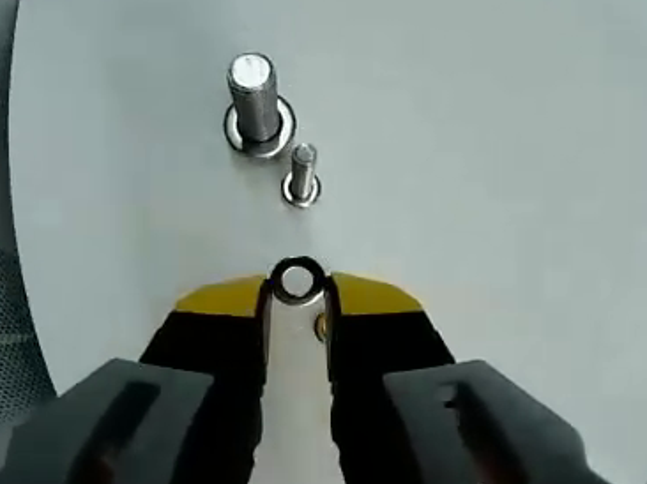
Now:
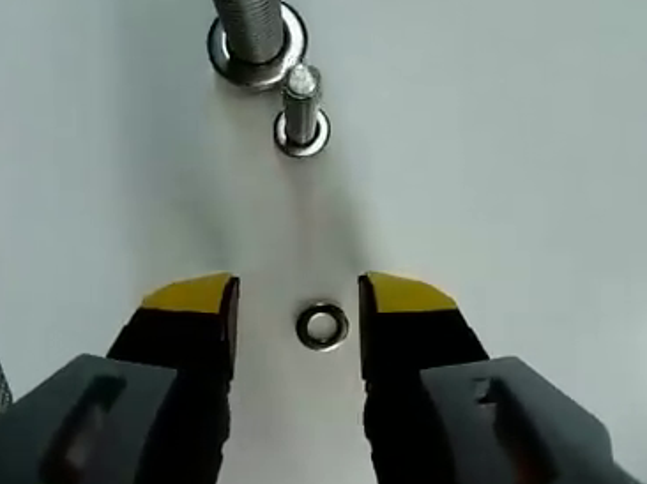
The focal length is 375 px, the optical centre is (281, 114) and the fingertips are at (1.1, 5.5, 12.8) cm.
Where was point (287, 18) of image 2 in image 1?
[280, 107]
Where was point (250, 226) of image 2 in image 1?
[270, 261]
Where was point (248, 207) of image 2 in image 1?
[267, 247]
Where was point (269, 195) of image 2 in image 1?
[281, 238]
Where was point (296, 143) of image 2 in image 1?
[299, 198]
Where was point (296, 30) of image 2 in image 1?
[286, 115]
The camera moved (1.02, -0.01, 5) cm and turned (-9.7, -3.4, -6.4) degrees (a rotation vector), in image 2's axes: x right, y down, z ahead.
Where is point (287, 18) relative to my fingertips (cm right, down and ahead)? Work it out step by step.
Match in image 1: (280, 107)
Lens distortion: too large to triangulate
Depth ≈ 13.5 cm
Right of the camera = (x - centre x) · depth / focal length = (287 - 281) · 13.5 / 375 = 0.2 cm
Down from the camera = (y - centre y) · depth / focal length = (18 - 114) · 13.5 / 375 = -3.5 cm
From the fingertips = (right, down, depth) - fingertips = (0.2, -3.5, 13.5) - (1.1, 5.5, 12.8) = (-0.9, -9.0, 0.7) cm
Between the fingers? no
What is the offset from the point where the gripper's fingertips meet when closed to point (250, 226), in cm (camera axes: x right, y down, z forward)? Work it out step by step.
Match in image 1: (270, 261)
Lens distortion: too large to triangulate
Depth ≈ 13.5 cm
Right of the camera ≈ -1.2 cm
Down from the camera ≈ 4.2 cm
From the fingertips = (right, down, depth) - fingertips = (-1.2, 4.2, 13.5) - (1.1, 5.5, 12.8) = (-2.3, -1.3, 0.7) cm
Between the fingers? maybe
